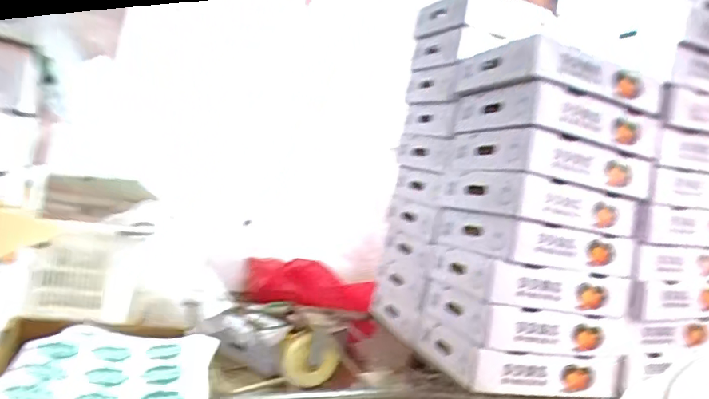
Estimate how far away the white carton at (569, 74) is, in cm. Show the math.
Edge pixels: (462, 63), (660, 85)
True size ≈ 44.0 cm
Size in the image = √((660 - 462)² + (85 - 63)²) = 199 px
Focal length ≈ 490 px
Depth = focal length · true size / size in the image = 490 · 44.0 / 199 = 108.3 cm
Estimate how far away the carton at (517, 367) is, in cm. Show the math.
Edge pixels: (415, 347), (616, 389)
True size ≈ 45.9 cm
Size in the image = √((616 - 415)² + (389 - 347)²) = 205 px
Depth = focal length · true size / size in the image = 490 · 45.9 / 205 = 109.7 cm
